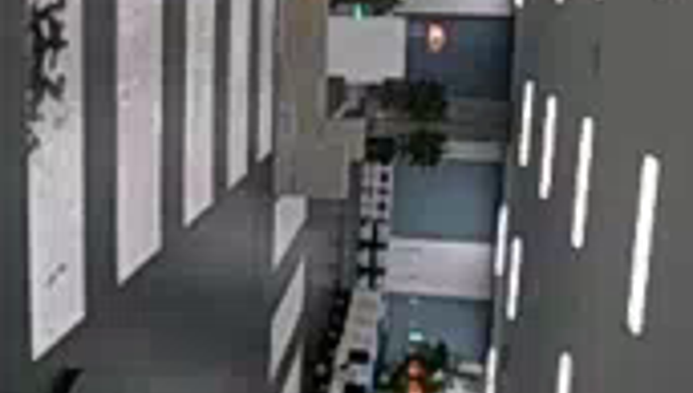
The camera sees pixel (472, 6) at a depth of 1410 centimetres.
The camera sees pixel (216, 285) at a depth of 494 centimetres.
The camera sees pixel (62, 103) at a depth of 257 centimetres.
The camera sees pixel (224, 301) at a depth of 514 centimetres.
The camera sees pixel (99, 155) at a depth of 292 centimetres.
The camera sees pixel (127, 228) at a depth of 327 centimetres.
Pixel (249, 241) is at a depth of 581 centimetres.
